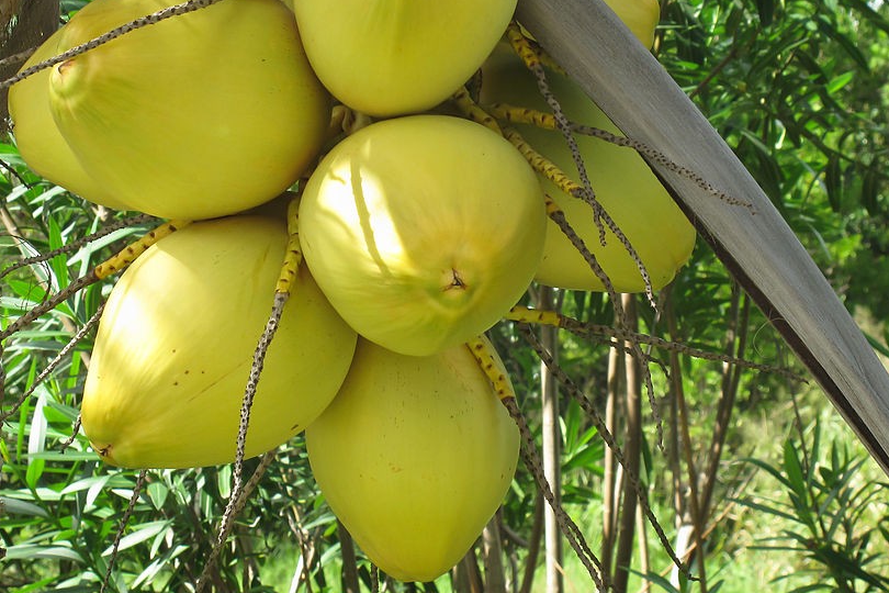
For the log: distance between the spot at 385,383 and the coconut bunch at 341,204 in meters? 0.20 metres.
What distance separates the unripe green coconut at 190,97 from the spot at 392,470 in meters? 0.35 metres.
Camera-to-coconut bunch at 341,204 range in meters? 1.36 metres.
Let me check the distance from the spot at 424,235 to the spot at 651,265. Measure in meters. 0.30 metres.
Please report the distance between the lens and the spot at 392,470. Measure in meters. 1.48 metres.
